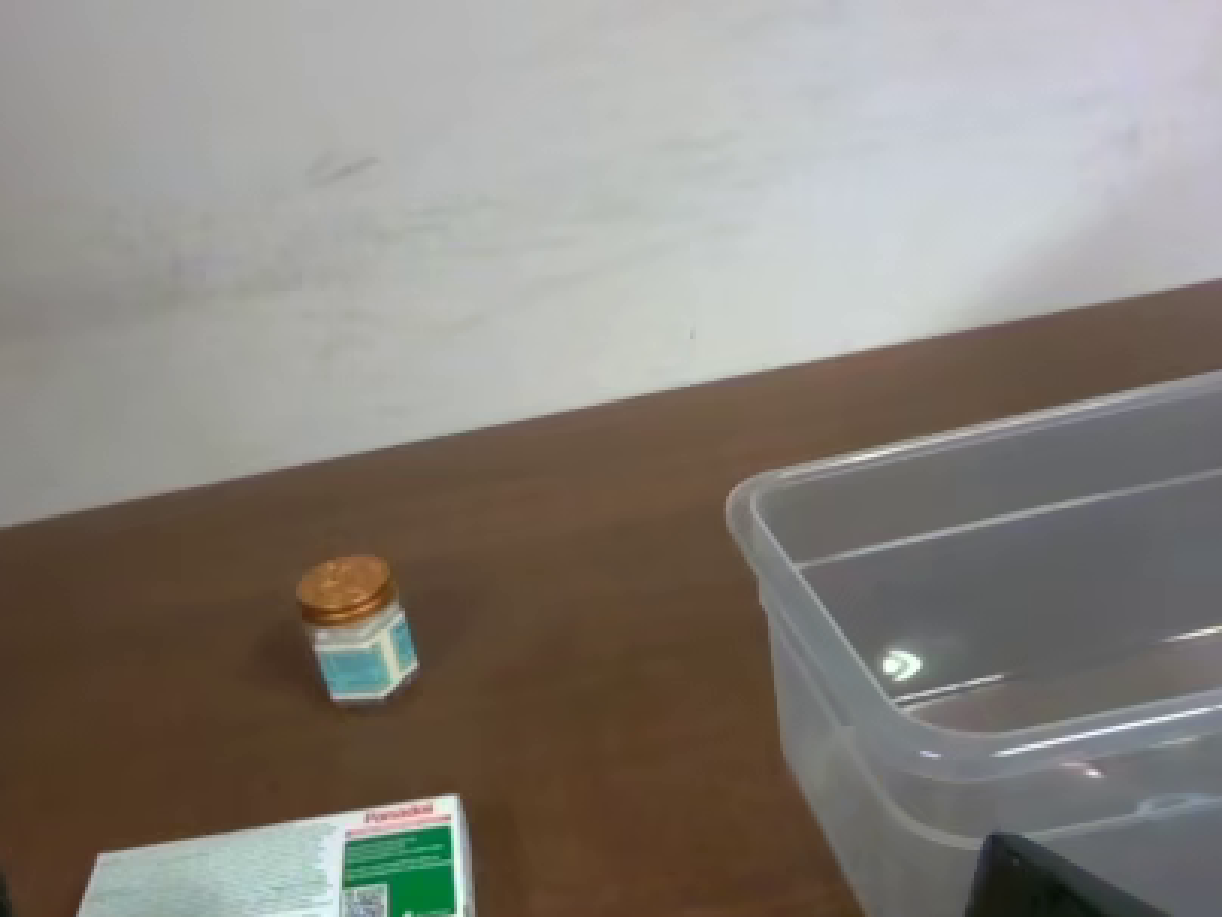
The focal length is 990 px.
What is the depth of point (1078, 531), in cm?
30.7
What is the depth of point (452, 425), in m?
0.637
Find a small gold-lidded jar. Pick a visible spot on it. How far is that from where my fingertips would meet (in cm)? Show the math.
Where the fingertips would meet: at (489, 895), depth ≈ 9.5 cm
Small gold-lidded jar: at (352, 606), depth ≈ 38.7 cm
Forward = object depth - fingertip depth = 38.7 - 9.5 = 29.2 cm
Right of the fingertips ≈ -5.7 cm
Down from the fingertips ≈ -1.1 cm
Distance = √(forward² + right² + down²) = √(29.2² + (-5.7)² + (-1.1)²) = 29.8 cm
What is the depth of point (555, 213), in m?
0.577
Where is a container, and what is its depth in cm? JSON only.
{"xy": [1111, 594], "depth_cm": 32.1}
